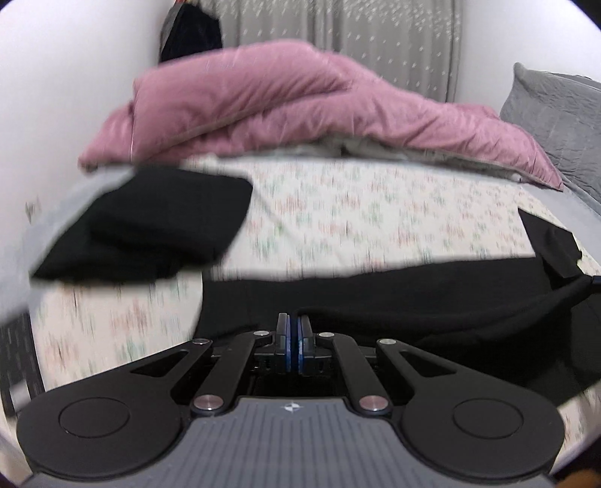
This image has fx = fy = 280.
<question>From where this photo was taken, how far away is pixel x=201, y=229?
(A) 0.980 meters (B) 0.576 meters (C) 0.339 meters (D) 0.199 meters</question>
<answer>(C)</answer>
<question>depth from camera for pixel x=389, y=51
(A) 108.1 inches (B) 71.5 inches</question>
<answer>(B)</answer>
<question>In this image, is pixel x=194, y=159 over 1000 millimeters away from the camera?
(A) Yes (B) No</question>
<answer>(B)</answer>
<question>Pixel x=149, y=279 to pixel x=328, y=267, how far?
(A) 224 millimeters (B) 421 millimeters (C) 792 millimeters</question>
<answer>(A)</answer>
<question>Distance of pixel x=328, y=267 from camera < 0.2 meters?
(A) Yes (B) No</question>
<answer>(B)</answer>
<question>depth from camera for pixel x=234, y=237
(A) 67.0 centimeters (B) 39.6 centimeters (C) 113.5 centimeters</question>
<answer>(B)</answer>
